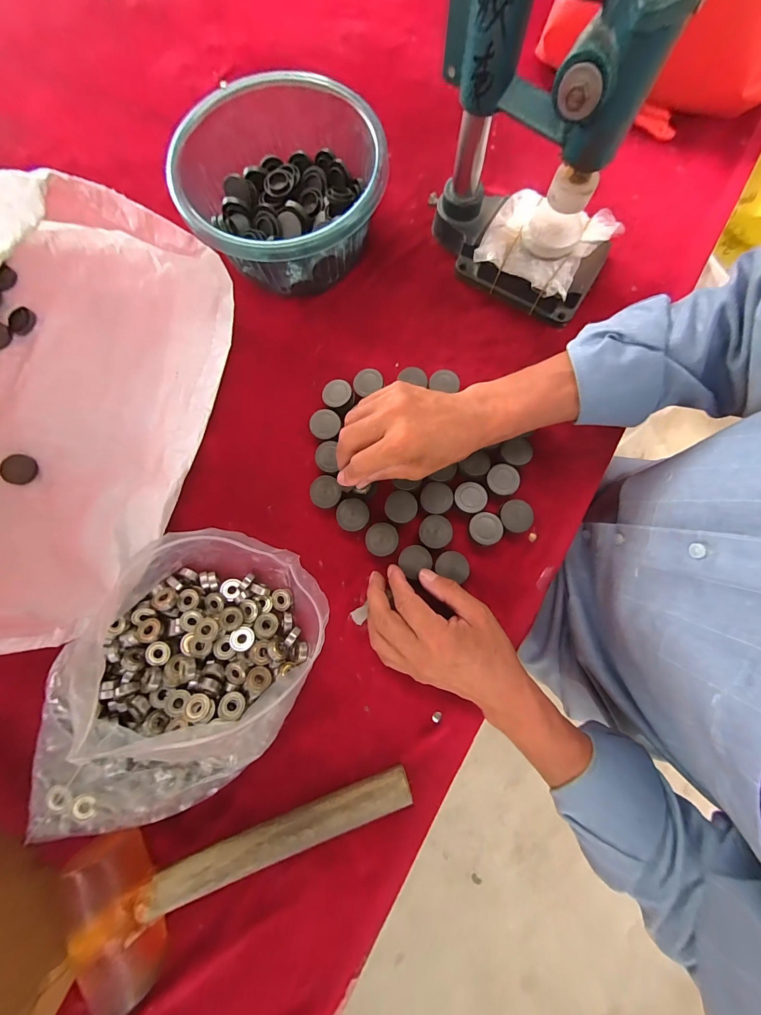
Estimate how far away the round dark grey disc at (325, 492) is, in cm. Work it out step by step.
Edges: (325, 474), (325, 509)
Physical span: about 3.6 cm
Span in the image = 509 - 474 = 35 px
Focal length: about 340 px
Distance from the camera = focal length * physical span / span in the image = 340 * 3.6 / 35 = 35.0 cm
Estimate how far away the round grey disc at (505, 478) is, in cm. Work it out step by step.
Edges: (486, 480), (520, 480)
Physical span: about 3.6 cm
Span in the image = 520 - 486 = 34 px
Distance from the camera = focal length * physical span / span in the image = 340 * 3.6 / 34 = 36.0 cm
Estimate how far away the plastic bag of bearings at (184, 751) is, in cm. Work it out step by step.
Edges: (269, 545), (33, 842)
Physical span: about 32.1 cm
Span in the image = sqrt((269 - 33)^2 + (842 - 545)^2) = 379 px
Distance from the camera = focal length * physical span / span in the image = 340 * 32.1 / 379 = 28.8 cm
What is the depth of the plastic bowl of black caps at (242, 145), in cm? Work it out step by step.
Edges: (282, 71), (282, 296)
Physical span: about 24.6 cm
Span in the image = 296 - 71 = 225 px
Distance from the camera = focal length * physical span / span in the image = 340 * 24.6 / 225 = 37.2 cm
